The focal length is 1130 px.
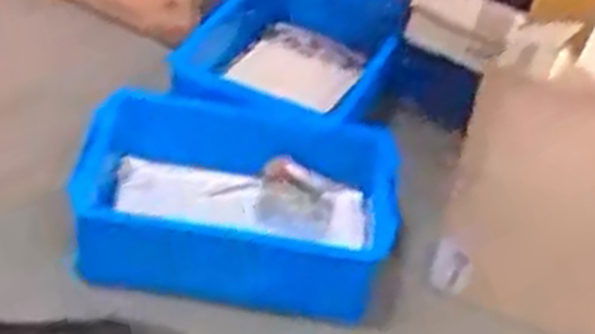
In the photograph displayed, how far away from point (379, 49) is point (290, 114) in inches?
7.89

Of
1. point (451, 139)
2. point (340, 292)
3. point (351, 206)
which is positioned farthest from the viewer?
point (451, 139)

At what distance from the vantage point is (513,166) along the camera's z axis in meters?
1.235

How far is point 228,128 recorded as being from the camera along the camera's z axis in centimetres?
144.1

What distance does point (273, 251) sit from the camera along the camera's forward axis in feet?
4.053

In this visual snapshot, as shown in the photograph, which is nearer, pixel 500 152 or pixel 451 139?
pixel 500 152

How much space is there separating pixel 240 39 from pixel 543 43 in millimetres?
643

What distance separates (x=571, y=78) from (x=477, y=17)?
26.6 centimetres

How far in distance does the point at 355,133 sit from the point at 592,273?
13.55 inches

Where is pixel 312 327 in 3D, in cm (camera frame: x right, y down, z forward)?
(1.6, 17.6, 123.6)

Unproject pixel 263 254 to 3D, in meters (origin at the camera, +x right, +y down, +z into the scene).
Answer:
(-0.038, 0.096, 1.238)

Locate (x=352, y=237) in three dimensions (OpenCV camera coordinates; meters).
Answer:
(0.068, 0.087, 1.387)

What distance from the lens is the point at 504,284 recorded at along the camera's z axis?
4.119 ft

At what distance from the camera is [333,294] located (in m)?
1.234

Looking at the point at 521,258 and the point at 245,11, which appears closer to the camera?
the point at 521,258

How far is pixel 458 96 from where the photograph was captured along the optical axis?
160.5 cm

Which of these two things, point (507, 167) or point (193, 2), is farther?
point (193, 2)

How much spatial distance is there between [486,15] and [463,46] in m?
0.057

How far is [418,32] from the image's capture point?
152.5 centimetres

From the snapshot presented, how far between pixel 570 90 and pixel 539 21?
0.087m

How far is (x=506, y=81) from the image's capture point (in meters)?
1.223

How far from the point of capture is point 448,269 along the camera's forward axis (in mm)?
1274

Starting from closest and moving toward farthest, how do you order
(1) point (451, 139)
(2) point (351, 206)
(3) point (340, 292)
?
(3) point (340, 292) < (2) point (351, 206) < (1) point (451, 139)
